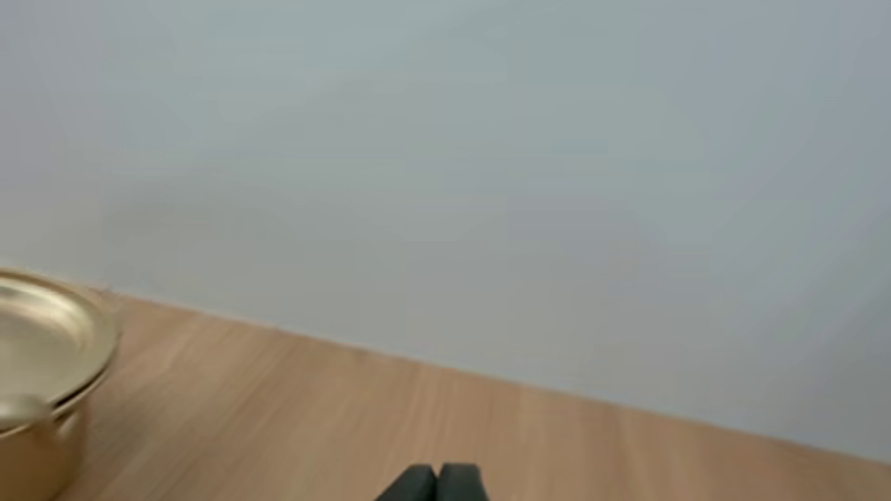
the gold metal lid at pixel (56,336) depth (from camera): 29.5 cm
